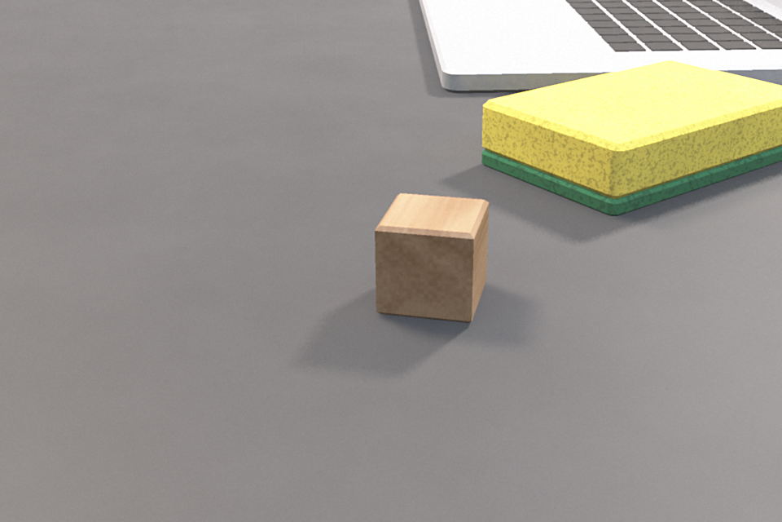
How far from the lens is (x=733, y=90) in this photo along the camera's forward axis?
0.40m

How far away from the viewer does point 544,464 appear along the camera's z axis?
0.22m

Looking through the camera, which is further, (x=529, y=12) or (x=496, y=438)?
(x=529, y=12)

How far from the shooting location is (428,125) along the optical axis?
45.0cm

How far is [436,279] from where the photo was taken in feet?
0.91

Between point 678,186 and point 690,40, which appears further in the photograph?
point 690,40

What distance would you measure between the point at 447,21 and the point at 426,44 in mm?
18

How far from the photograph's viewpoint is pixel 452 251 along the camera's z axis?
0.894 feet

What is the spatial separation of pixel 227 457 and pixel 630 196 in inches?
7.32

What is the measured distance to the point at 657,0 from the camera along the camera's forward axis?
643mm

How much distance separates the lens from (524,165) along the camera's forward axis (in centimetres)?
38.2

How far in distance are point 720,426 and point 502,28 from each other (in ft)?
1.26

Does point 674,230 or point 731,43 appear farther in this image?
point 731,43

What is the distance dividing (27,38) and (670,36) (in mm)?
381

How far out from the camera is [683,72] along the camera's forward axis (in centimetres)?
42.6

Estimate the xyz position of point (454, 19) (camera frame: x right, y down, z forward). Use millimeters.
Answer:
(37, -143, 601)

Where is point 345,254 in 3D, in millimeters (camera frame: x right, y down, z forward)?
(-14, -2, 325)
